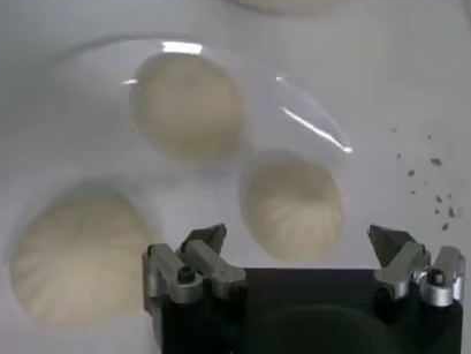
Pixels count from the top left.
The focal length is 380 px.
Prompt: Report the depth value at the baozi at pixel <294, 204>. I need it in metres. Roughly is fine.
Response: The depth is 0.30 metres.

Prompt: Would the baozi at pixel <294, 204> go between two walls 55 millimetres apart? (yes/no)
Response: no

